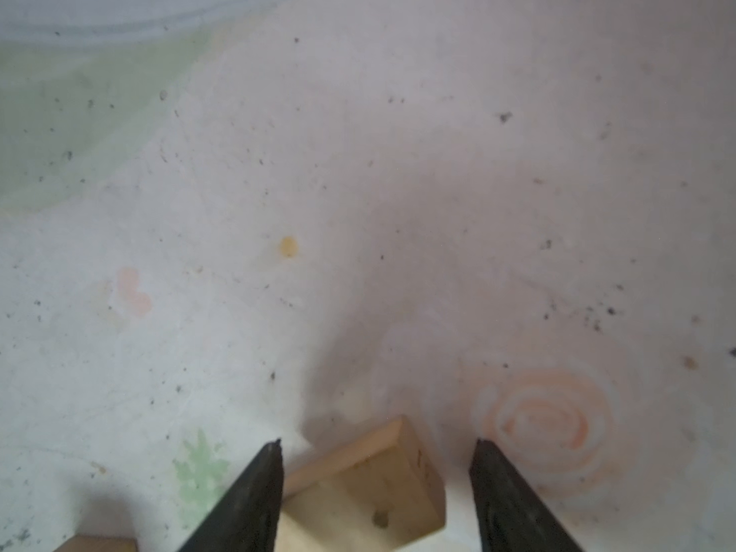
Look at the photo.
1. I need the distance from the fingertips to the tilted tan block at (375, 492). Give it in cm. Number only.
0.7
